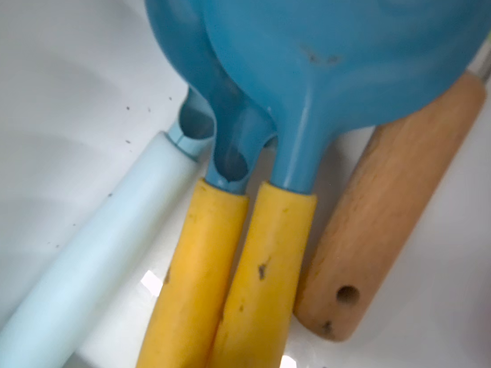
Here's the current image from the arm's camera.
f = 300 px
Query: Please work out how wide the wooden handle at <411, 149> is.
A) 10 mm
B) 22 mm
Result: B) 22 mm
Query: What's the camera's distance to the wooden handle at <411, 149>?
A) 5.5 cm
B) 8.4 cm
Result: B) 8.4 cm
